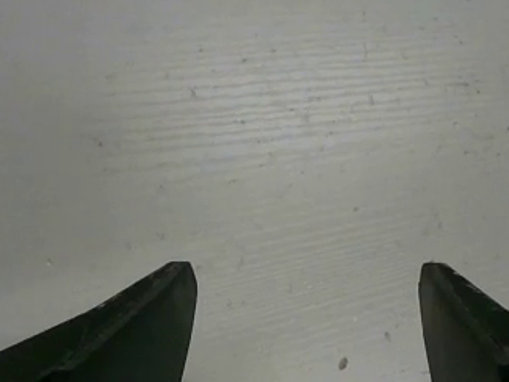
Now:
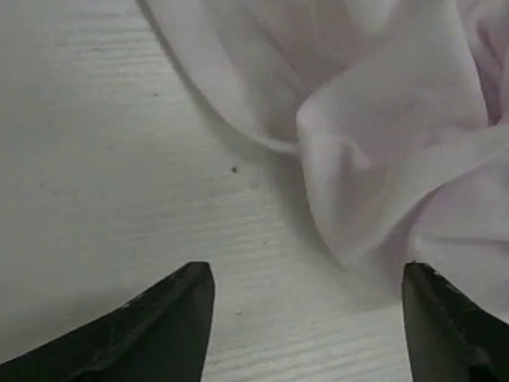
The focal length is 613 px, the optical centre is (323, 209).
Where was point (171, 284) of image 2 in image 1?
on the gripper
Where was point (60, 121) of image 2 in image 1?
hidden
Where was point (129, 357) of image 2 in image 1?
on the gripper
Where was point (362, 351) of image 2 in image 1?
out of view
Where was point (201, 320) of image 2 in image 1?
on the gripper
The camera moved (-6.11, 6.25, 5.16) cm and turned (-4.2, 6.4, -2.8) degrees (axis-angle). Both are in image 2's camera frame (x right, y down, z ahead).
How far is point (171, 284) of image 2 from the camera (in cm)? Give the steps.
Match in image 1: it moves with the camera, so can't triangulate
Estimated depth ≈ 12.6 cm
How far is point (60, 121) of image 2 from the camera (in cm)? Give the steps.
Match in image 1: hidden, so can't triangulate
Estimated depth ≈ 17.5 cm
